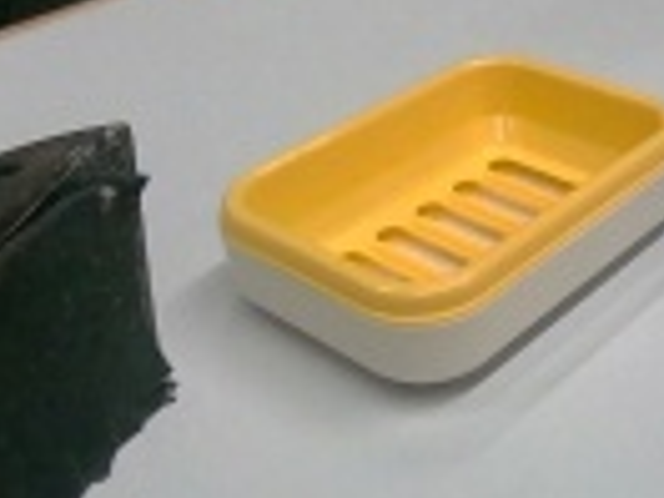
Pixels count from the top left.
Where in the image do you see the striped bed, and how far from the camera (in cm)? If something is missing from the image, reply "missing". missing
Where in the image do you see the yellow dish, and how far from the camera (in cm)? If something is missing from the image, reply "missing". column 455, row 208, 35.3 centimeters
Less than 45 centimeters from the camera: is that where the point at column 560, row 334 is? Yes.
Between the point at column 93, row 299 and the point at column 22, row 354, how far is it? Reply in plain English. ~0.9 centimeters
